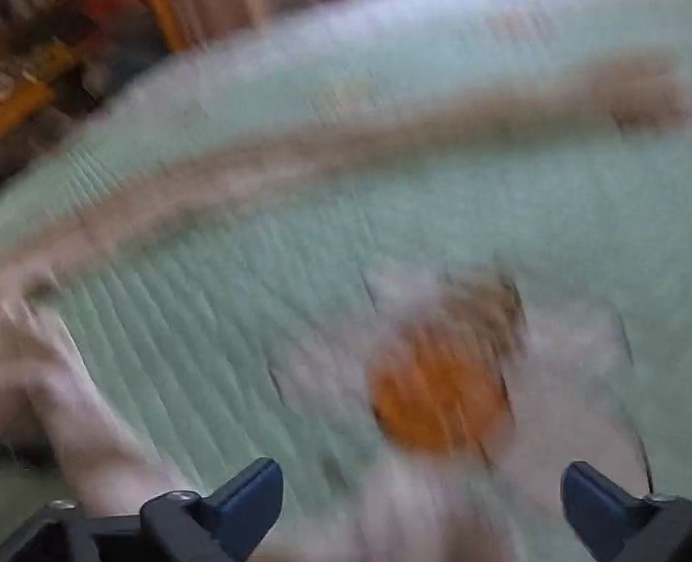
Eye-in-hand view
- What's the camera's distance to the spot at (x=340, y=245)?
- Depth: 369 mm.
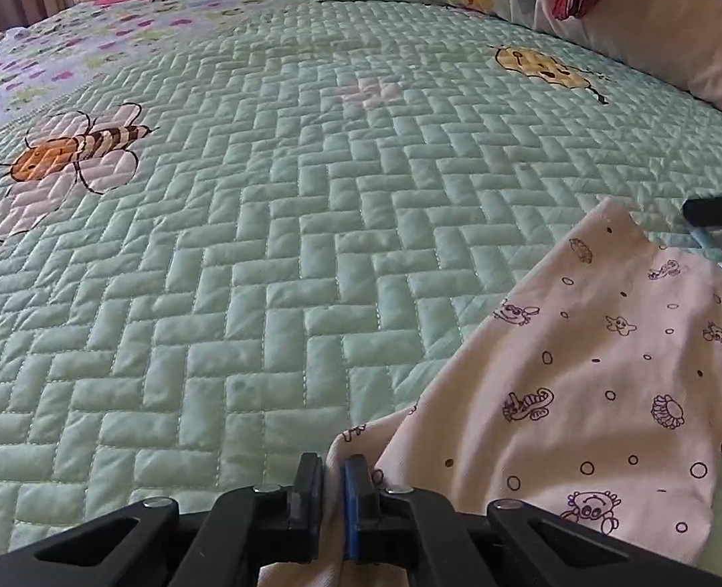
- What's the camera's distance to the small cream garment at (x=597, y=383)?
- Depth: 164 mm.
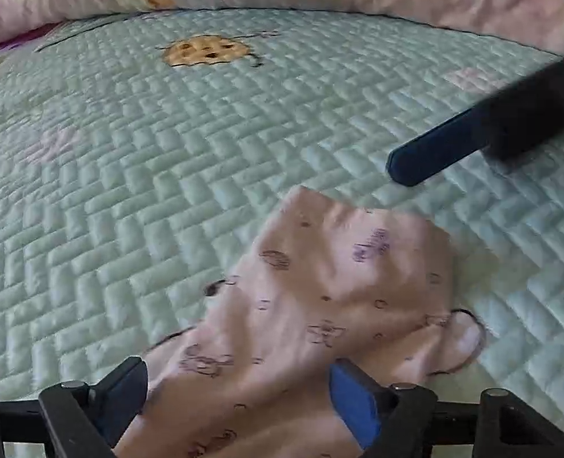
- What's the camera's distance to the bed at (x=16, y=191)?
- Depth: 279 mm.
